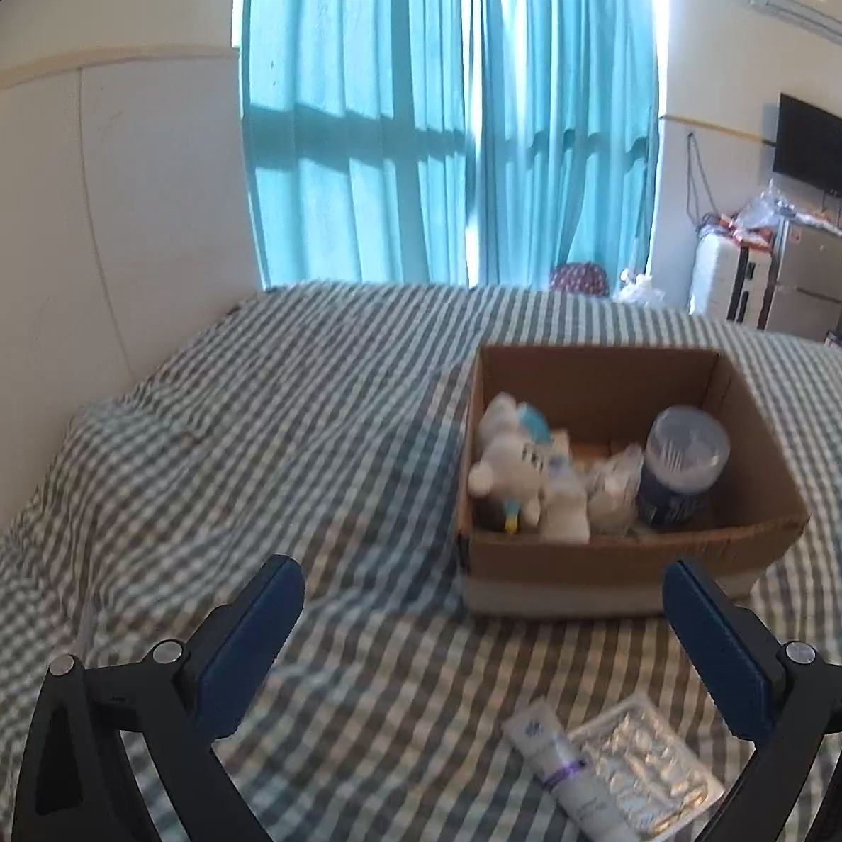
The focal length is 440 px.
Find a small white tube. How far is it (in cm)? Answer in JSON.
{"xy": [532, 729], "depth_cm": 22.3}
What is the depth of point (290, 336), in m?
0.566
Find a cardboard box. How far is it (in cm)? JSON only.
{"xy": [607, 396], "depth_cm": 37.7}
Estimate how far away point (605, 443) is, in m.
0.411
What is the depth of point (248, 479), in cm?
37.9
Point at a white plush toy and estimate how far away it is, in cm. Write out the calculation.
Position in the image: (508, 473)
Edges: (468, 478), (542, 484)
Size in pixels = sqrt((542 - 468)**2 + (484 - 478)**2) = 74 px
Physical size ~ 4.4 cm
Distance from the camera = focal length * physical size / size in pixels = 440 * 4.4 / 74 = 26.2 cm
